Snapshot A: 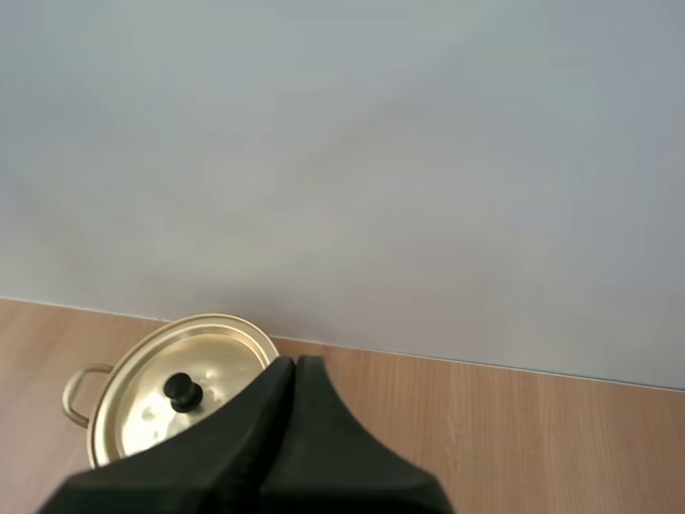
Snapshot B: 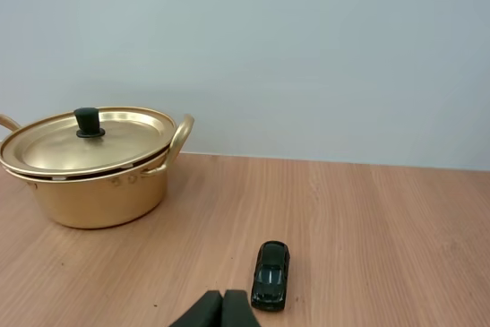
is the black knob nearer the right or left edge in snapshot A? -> left
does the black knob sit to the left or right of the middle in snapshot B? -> left
